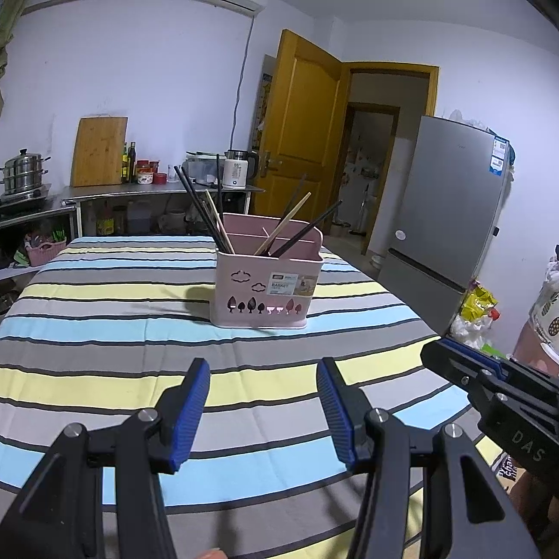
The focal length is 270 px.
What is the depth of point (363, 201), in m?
3.881
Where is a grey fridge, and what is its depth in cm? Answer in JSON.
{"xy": [450, 208], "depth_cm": 95.8}
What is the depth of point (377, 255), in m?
3.027
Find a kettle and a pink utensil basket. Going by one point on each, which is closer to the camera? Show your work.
Kettle: pixel (238, 171), depth ≈ 142.1 cm
Pink utensil basket: pixel (259, 292), depth ≈ 35.7 cm
Compare the depths: 35.7 < 142.1
Closer: pink utensil basket
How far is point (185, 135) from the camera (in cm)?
150.2
